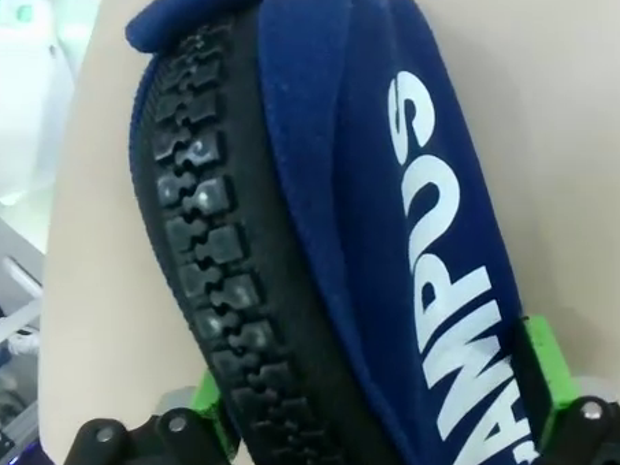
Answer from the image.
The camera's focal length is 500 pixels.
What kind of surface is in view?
It's a plain, light beige surface, like a tabletop.
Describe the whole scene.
A blue fabric pouch with a large black zip and white capital letters lies across the middle of the view, with a black and green gripper finger on either side of it near the bottom. Beneath it is a plain beige surface. Past the surface's edge on the left are a pale, greenish-white area and some blurry grey and dark items.
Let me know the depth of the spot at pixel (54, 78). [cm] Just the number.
32.6
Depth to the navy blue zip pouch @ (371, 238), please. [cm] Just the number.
9.3
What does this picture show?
A navy blue pouch with a chunky black zip and white lettering sits between the green-tipped fingers of a gripper.
